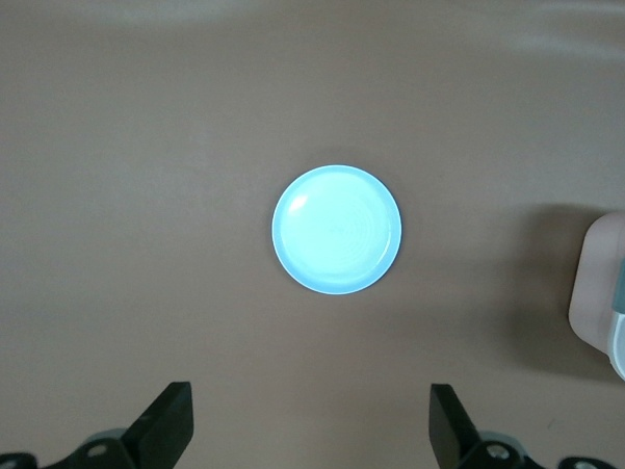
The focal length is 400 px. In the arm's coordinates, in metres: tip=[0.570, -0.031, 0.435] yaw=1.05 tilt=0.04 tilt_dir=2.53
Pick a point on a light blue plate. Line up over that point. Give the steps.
Light blue plate: pixel (336, 218)
Where the gripper would land: (328, 281)
Error right in the image ≈ 0.013 m
Error up in the image ≈ 0.090 m
Image right, in the arm's axes = (cos(yaw), sin(yaw)) = (cos(1.05), sin(1.05)) = (0.498, 0.867)
Image up, in the arm's axes = (-sin(yaw), cos(yaw)) = (-0.867, 0.498)
Move = error right × image right + error up × image up = 0.013 × (0.498, 0.867) + 0.090 × (-0.867, 0.498) = (-0.072, 0.056) m
New position = tip + move = (0.570, -0.031) + (-0.072, 0.056) = (0.498, 0.025) m
Length of the move = √((-0.072)² + 0.056²) = 0.091 m
Lined up to begin with (within 0.02 m)? 0.091 ≥ 0.02, so no
